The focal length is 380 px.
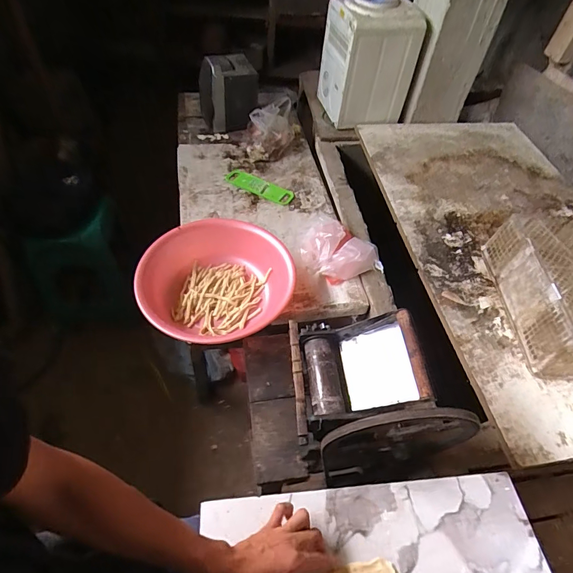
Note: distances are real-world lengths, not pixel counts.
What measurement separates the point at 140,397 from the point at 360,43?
162.1 cm

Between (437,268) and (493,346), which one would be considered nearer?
(493,346)

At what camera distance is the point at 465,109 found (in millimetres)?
1932

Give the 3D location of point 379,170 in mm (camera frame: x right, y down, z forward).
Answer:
(368, -462, 1515)

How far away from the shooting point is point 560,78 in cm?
161.1

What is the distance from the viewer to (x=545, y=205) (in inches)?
55.34

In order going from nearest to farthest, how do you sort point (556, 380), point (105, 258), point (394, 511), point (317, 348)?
point (394, 511), point (317, 348), point (556, 380), point (105, 258)

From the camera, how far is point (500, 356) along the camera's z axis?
1012 millimetres

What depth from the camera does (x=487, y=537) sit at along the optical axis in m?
0.57

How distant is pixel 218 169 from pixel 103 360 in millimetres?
893

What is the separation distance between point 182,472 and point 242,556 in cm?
102.5

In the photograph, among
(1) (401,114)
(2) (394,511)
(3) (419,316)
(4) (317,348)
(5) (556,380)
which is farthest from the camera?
(1) (401,114)

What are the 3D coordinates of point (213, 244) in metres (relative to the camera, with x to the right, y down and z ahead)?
(-0.220, -0.126, 1.148)

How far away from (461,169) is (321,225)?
0.70m

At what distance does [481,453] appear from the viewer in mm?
885

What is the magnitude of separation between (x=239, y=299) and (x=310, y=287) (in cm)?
21.8

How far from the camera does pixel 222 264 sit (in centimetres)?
117.1

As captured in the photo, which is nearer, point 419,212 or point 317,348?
point 317,348

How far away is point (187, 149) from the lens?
5.149 feet

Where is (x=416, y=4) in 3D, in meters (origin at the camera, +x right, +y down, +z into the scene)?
(0.508, -1.102, 1.491)

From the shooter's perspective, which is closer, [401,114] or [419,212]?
[419,212]

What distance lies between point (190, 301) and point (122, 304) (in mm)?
580

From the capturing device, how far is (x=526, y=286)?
103.5 cm
